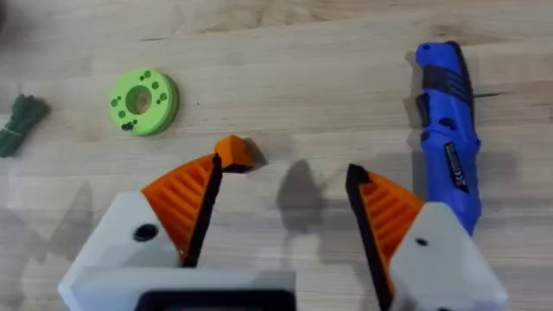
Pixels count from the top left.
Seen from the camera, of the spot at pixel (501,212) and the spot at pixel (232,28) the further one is the spot at pixel (232,28).
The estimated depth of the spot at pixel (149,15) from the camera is 430 mm.
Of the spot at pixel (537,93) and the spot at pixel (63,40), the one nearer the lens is the spot at pixel (537,93).
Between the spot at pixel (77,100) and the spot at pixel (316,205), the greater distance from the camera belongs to the spot at pixel (77,100).
